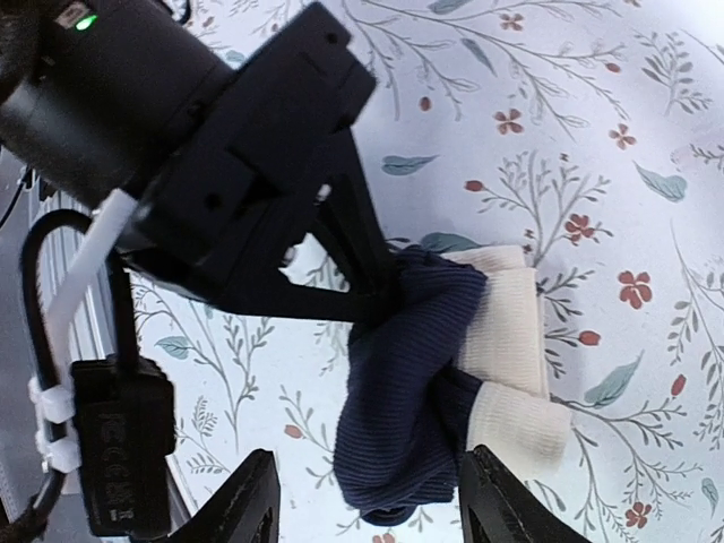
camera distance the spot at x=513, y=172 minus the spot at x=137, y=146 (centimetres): 9.1
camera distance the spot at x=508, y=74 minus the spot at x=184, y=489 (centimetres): -4.5
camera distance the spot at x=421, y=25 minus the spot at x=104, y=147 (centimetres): 11.8
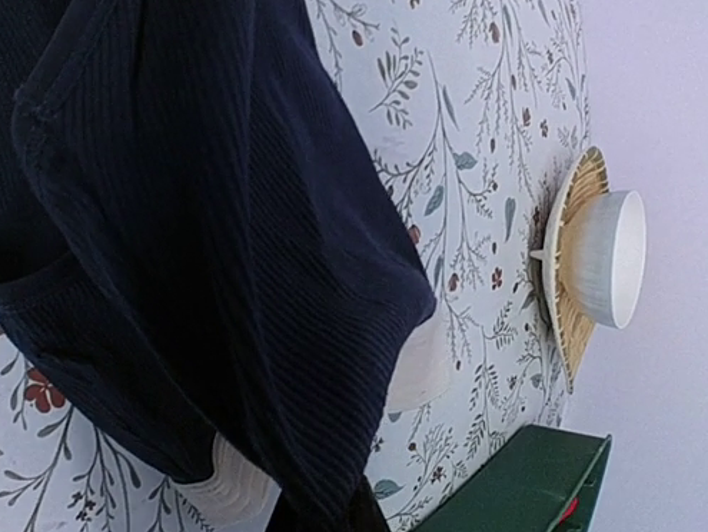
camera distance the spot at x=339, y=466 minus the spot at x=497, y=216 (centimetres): -23.8
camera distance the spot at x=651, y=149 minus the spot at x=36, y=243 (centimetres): 31.9
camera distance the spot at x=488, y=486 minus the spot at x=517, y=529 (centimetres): 5.5
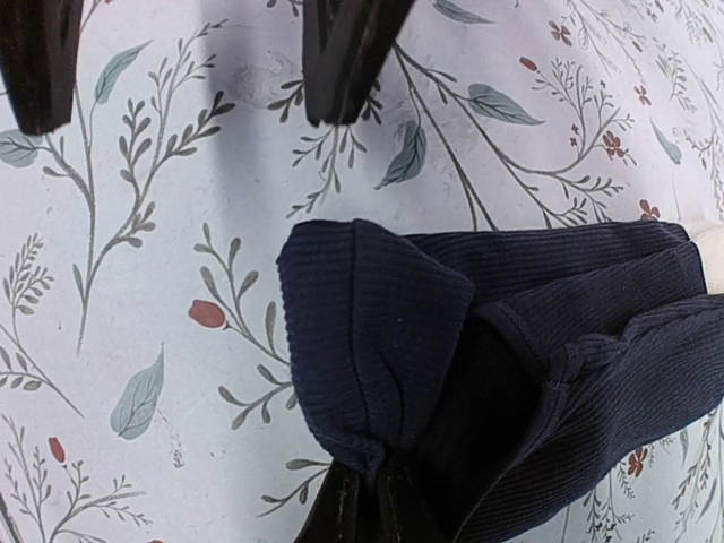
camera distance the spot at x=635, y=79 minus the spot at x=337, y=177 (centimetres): 3.5
